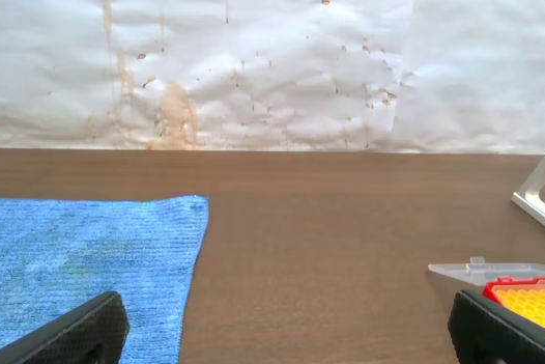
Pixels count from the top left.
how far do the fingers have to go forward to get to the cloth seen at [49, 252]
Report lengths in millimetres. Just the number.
193

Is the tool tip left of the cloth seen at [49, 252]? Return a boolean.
False

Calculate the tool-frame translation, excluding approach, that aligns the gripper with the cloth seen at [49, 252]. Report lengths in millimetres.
left by 253; down by 141

